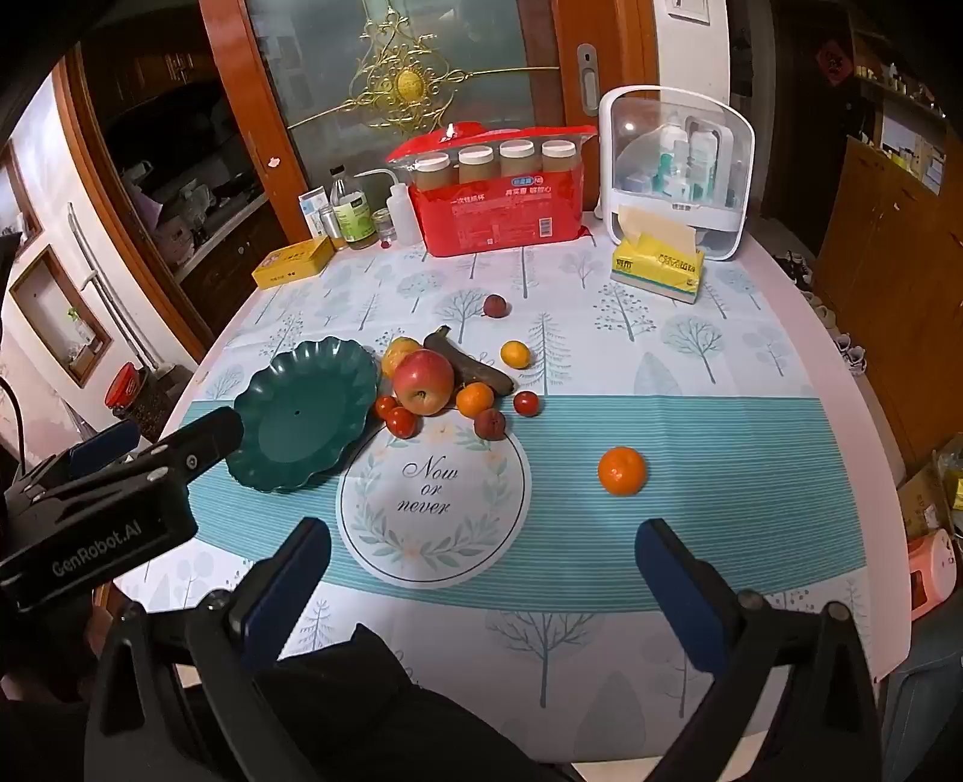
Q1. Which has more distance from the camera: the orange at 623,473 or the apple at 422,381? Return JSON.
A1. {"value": "apple"}

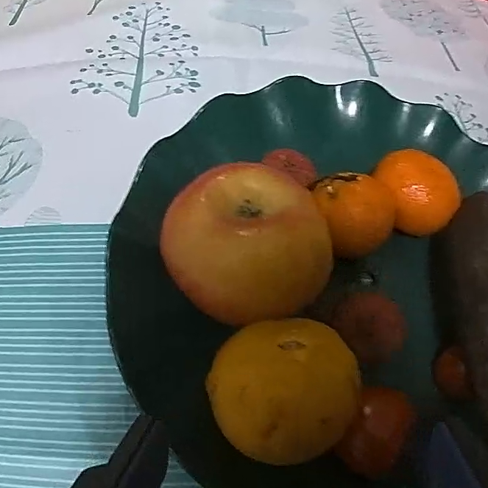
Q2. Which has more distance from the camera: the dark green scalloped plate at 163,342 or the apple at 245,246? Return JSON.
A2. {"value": "dark green scalloped plate"}

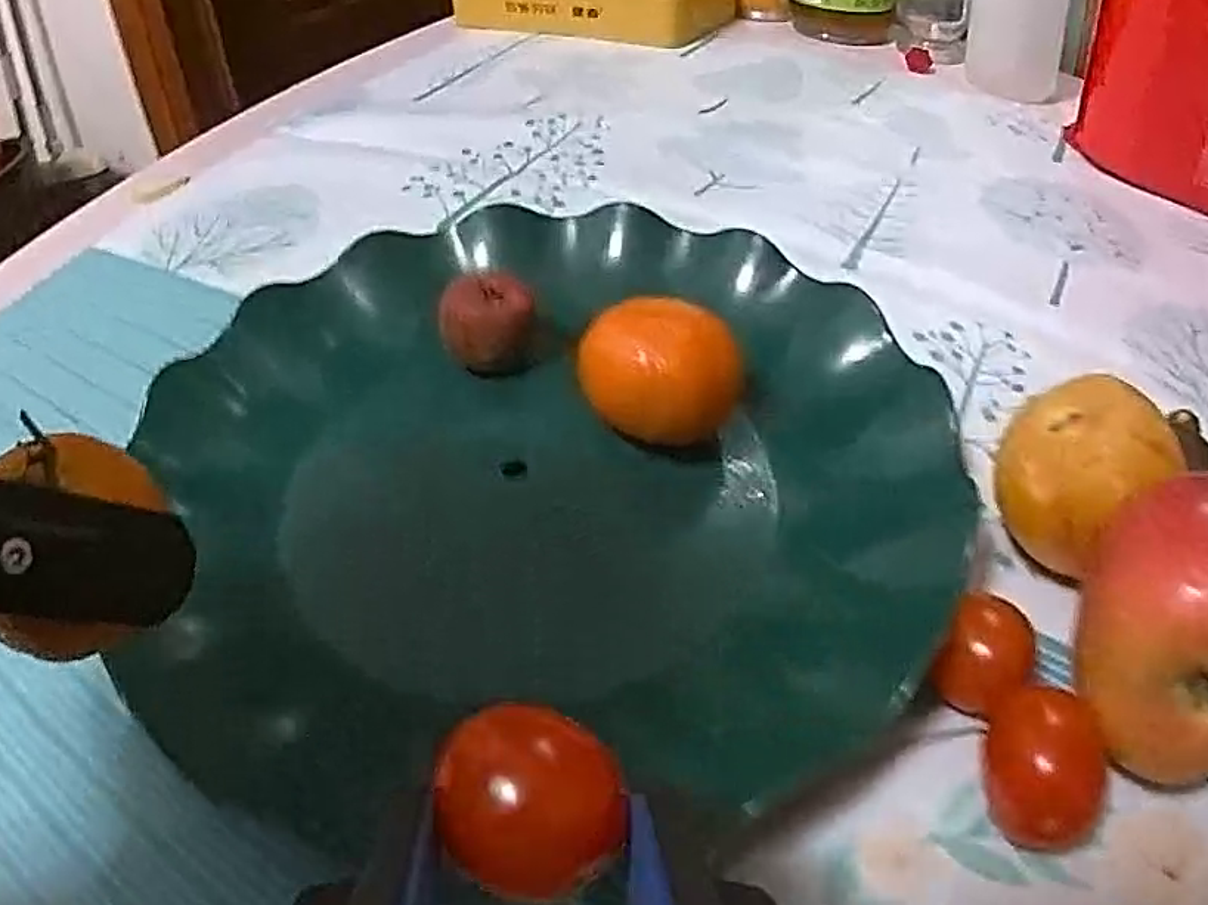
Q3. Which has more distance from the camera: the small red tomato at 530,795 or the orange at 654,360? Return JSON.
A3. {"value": "orange"}

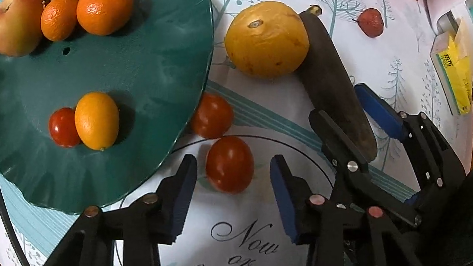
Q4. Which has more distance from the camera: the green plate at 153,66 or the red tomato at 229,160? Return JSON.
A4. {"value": "green plate"}

